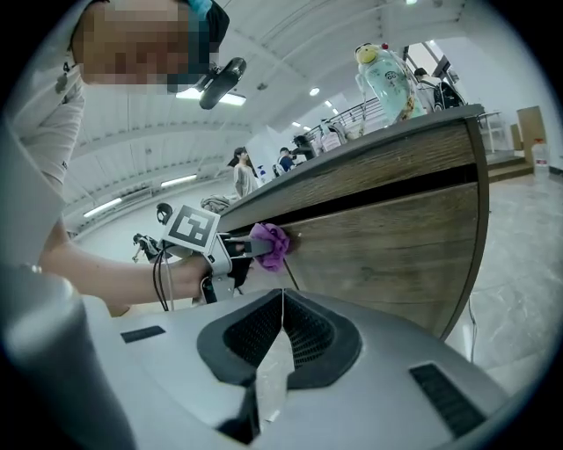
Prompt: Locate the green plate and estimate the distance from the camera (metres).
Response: green plate not visible

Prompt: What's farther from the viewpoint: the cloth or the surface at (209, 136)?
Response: the surface at (209, 136)

